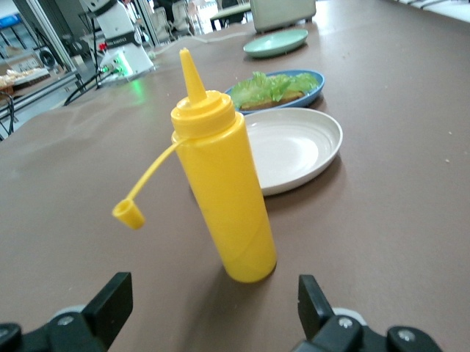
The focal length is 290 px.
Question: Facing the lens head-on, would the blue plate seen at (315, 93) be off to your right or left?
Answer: left

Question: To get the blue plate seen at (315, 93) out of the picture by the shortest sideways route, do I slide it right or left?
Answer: right

